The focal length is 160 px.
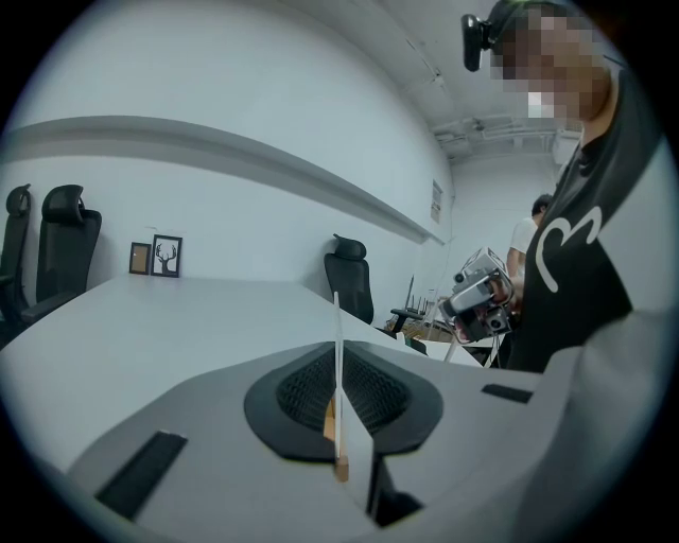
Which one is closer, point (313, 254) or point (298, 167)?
point (298, 167)

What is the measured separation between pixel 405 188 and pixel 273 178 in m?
1.16

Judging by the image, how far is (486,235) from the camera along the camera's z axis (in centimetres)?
183.7

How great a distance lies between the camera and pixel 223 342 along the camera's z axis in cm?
29.7

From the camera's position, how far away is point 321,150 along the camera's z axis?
0.79 meters

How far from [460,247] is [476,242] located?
0.26m

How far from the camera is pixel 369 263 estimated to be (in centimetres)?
137.5

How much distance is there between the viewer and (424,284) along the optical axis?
2.18m

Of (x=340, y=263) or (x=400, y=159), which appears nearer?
(x=340, y=263)

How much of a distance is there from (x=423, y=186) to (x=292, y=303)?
6.048 feet

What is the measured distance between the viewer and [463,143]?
5.507 ft

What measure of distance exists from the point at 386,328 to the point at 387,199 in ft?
4.48

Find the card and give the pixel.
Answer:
(340, 354)

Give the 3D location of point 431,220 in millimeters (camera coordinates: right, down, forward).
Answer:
(1146, -606, 1767)

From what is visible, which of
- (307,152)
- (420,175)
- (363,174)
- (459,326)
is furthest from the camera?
(420,175)

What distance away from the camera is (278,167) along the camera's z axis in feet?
2.60

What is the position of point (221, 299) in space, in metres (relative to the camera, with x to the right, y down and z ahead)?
(-0.423, 0.111, 0.500)

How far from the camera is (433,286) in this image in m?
2.36

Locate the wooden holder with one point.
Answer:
(331, 419)
